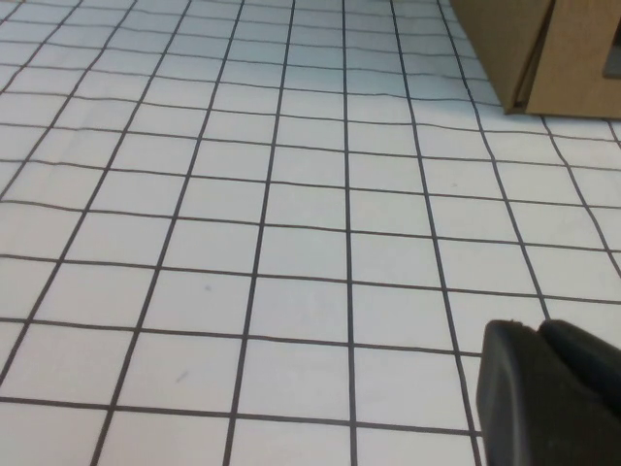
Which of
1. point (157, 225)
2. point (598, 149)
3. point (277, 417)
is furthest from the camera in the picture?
point (598, 149)

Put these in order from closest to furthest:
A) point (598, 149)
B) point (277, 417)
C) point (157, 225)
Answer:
point (277, 417) < point (157, 225) < point (598, 149)

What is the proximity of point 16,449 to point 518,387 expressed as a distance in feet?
0.651

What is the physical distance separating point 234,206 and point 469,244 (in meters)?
0.133

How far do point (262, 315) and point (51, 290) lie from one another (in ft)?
0.326

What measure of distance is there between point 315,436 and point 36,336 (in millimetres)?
129

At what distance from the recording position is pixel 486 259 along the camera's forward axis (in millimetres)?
316

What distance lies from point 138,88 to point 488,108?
0.837ft

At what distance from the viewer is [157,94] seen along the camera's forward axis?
16.45 inches

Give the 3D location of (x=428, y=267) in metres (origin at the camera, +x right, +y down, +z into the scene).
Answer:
(0.065, 0.014, 0.309)

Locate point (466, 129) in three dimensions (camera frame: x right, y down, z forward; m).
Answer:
(0.113, -0.078, 0.414)

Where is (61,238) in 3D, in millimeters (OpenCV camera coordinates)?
(-125, -1, 304)

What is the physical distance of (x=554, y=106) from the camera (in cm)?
41.9

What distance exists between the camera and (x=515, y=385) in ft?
0.302

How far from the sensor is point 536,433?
8.0 centimetres

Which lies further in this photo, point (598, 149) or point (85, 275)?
point (598, 149)

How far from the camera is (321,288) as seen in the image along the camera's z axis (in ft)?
0.955

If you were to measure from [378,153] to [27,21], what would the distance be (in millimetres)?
321

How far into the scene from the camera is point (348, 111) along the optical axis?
421mm

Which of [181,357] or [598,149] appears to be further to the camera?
[598,149]

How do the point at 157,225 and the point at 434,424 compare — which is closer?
the point at 434,424

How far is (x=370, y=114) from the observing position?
1.380ft

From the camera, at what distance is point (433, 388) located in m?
0.253
